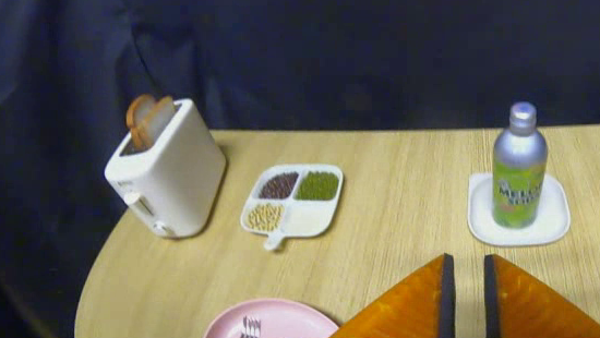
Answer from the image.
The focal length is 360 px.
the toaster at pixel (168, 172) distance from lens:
21.4 in
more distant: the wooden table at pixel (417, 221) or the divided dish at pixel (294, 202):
the divided dish
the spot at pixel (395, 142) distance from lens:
25.6 in
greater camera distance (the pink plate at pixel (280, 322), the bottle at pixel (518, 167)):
the pink plate
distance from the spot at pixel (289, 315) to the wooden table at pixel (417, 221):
9.3 in
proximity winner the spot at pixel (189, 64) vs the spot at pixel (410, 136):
the spot at pixel (410, 136)
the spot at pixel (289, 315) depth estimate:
16.4 in
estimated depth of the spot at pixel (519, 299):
3.7 in
